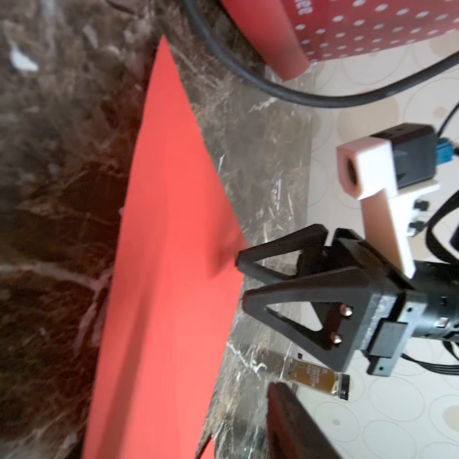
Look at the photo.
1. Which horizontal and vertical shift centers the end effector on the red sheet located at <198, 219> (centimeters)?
0.2 cm left and 2.3 cm up
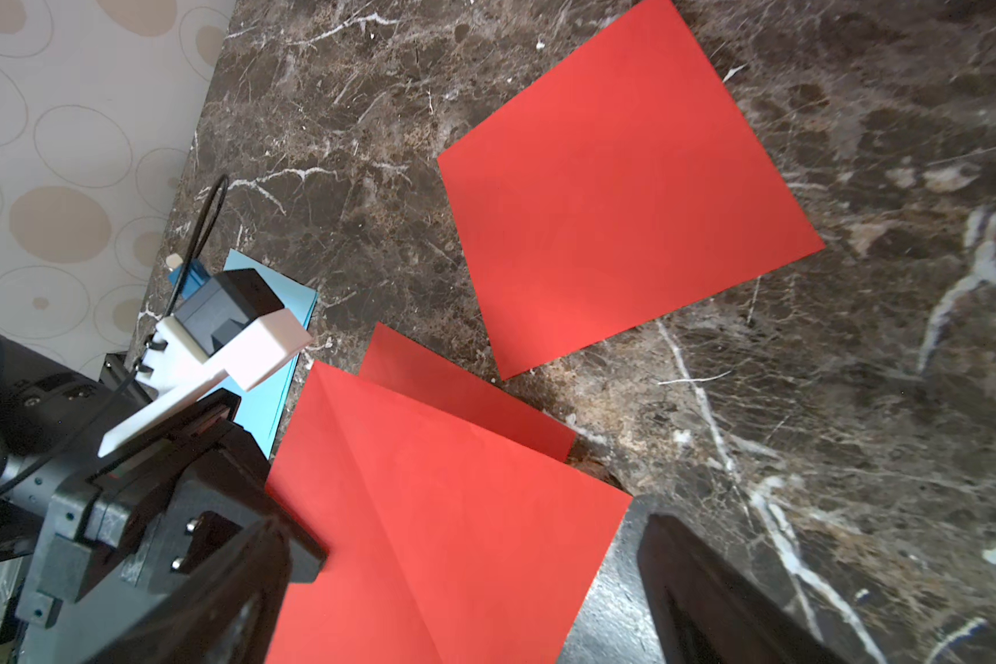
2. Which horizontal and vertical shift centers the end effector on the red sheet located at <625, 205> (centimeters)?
10.2 cm right and 3.7 cm up
